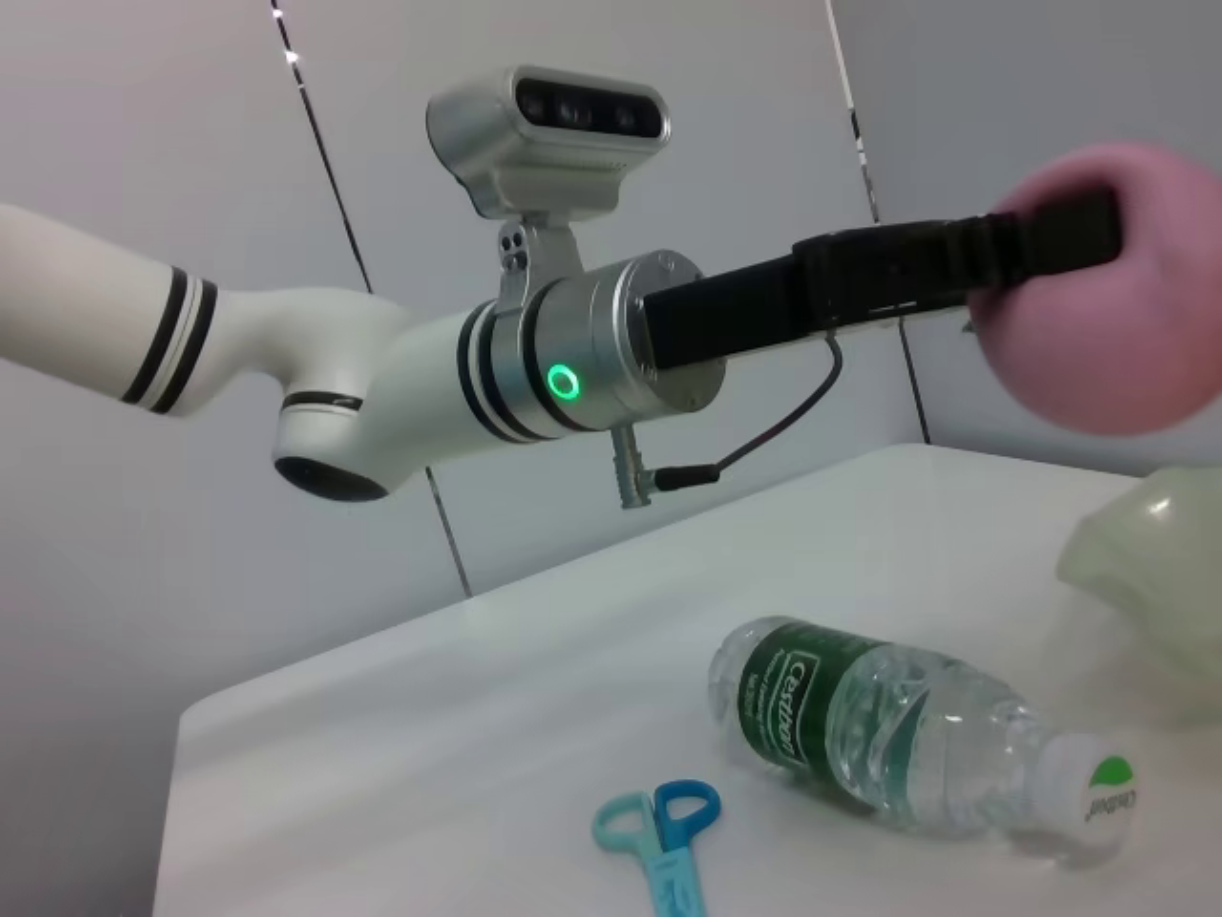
If someone at the camera is told to take the leftmost of the two, which do they pick, the bottle seen at (898, 726) or the scissors seen at (659, 845)? -> the scissors
A puck slides from the bottle seen at (898, 726) horizontally toward the right border of the image. Will it go over the image's central vertical line? -> no
